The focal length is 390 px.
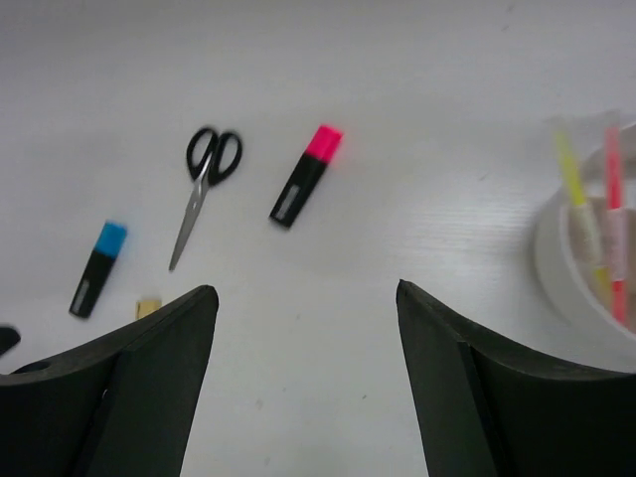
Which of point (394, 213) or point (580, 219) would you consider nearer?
point (580, 219)

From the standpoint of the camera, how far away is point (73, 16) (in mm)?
540

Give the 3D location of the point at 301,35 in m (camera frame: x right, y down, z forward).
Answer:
(-0.020, -0.227, 0.431)

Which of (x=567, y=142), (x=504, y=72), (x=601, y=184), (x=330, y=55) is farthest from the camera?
(x=330, y=55)

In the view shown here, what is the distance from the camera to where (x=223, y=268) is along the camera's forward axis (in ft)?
1.27

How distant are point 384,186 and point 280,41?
8.40 inches

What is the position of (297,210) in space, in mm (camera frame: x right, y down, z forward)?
(-21, -29, 373)

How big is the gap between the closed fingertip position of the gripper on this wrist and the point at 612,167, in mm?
191

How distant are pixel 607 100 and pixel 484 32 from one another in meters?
0.13

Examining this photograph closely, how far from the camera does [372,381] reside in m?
0.33

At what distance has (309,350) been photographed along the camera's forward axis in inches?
13.66

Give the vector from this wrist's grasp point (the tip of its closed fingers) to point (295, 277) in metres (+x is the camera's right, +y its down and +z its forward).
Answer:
(-0.017, 0.015, 0.217)

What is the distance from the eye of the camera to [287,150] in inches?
15.76

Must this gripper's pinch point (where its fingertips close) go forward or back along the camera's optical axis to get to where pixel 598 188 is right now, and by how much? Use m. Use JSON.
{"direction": "forward", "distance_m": 0.078}

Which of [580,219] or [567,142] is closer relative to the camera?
[580,219]

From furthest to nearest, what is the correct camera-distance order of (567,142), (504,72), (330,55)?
1. (330,55)
2. (504,72)
3. (567,142)

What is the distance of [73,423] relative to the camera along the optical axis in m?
0.06

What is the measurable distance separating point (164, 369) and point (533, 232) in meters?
0.31

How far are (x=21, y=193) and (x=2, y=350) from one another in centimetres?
32.7

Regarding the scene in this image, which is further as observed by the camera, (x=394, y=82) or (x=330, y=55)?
(x=330, y=55)

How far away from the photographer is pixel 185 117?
444 millimetres

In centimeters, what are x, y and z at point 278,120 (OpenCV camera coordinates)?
(-4.3, -12.6, 41.2)

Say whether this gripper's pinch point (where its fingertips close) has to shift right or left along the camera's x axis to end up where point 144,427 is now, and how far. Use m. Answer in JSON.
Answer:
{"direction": "left", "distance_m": 0.035}

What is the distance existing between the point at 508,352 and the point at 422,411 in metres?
0.04

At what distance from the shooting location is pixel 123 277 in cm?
41.5

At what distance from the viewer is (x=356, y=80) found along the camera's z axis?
1.311ft

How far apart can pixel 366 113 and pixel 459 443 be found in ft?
1.15
